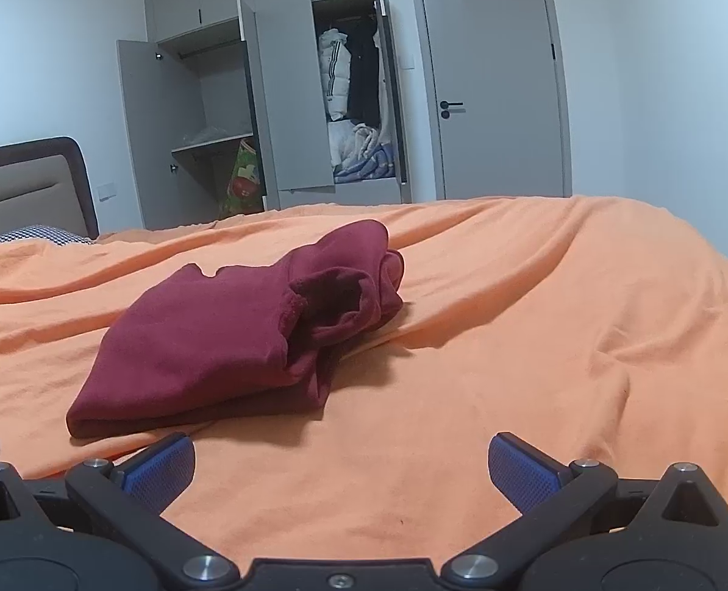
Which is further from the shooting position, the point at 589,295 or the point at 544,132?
the point at 544,132

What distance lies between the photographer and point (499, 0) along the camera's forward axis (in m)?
2.461

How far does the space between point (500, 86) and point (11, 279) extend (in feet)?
9.381

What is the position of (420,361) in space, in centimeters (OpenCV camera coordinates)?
(4.2, 4.8, 33.2)

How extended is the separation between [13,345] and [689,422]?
67.5cm

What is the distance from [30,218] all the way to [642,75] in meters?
3.329

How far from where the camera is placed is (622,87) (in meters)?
2.400

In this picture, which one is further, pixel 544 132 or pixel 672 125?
pixel 544 132

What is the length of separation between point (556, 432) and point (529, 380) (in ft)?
0.225

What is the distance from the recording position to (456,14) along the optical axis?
2538mm

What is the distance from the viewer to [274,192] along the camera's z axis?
2.928 meters

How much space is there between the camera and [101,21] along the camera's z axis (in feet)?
7.287

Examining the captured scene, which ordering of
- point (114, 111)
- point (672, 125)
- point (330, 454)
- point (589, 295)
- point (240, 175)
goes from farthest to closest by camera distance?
point (240, 175) → point (114, 111) → point (672, 125) → point (589, 295) → point (330, 454)

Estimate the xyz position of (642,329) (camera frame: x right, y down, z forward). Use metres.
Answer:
(0.248, 0.026, 0.350)

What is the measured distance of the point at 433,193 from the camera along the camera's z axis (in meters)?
2.979

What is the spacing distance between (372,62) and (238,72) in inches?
46.55

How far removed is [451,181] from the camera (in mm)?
2940

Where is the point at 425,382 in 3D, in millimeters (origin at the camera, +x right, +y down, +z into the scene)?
(43, 60, 309)

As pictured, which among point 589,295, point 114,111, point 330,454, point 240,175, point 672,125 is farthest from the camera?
point 240,175

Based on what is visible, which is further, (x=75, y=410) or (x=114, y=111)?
(x=114, y=111)

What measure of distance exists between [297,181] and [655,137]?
232.1 centimetres

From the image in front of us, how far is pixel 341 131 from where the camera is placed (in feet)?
9.589

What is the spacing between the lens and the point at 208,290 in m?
0.390
